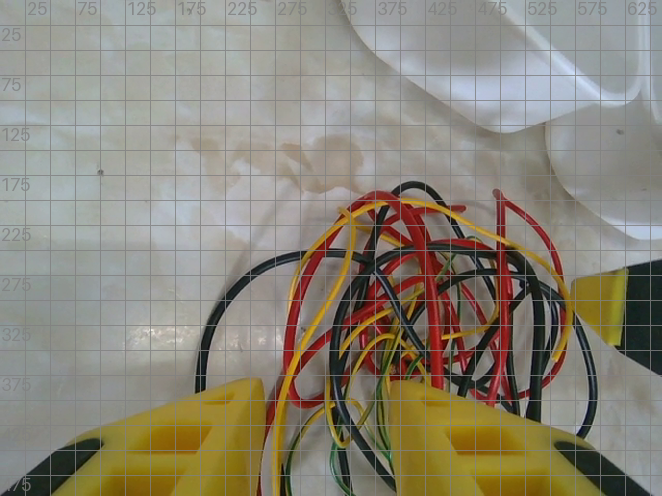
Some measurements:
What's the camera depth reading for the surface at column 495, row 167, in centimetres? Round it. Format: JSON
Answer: {"result_cm": 24}
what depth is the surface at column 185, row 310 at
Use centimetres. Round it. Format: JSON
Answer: {"result_cm": 14}
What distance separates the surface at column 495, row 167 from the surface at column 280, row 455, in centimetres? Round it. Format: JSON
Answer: {"result_cm": 19}
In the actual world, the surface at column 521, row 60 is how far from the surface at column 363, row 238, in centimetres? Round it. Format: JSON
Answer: {"result_cm": 10}
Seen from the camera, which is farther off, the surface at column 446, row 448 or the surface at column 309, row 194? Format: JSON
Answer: {"result": "surface at column 309, row 194"}
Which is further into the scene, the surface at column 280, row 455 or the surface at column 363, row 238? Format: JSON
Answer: {"result": "surface at column 363, row 238"}
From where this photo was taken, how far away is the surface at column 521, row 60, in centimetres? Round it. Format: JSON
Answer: {"result_cm": 16}
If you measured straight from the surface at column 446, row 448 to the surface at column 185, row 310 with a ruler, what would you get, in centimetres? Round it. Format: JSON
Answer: {"result_cm": 10}
